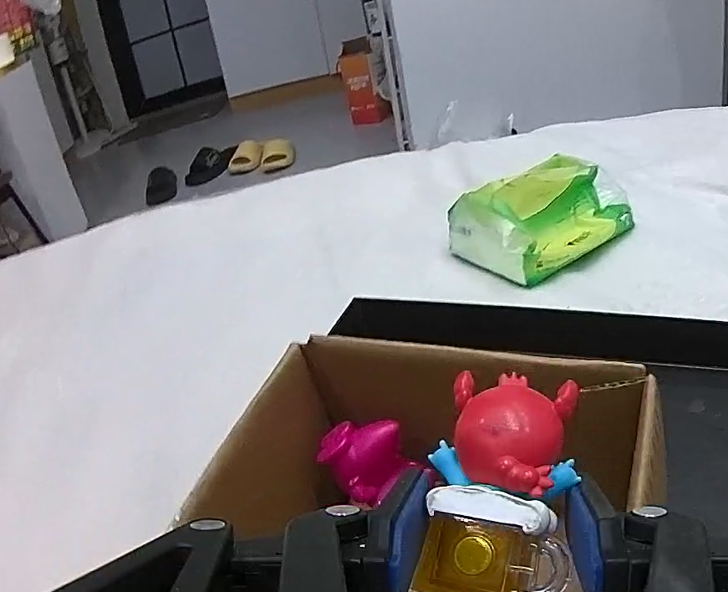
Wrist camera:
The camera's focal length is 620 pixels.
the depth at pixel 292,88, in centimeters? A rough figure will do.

270

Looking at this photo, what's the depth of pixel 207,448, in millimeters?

384

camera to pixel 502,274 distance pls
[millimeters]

468

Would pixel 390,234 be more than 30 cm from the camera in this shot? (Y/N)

Y

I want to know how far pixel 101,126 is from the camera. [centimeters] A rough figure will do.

311

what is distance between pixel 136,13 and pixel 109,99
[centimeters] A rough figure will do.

48

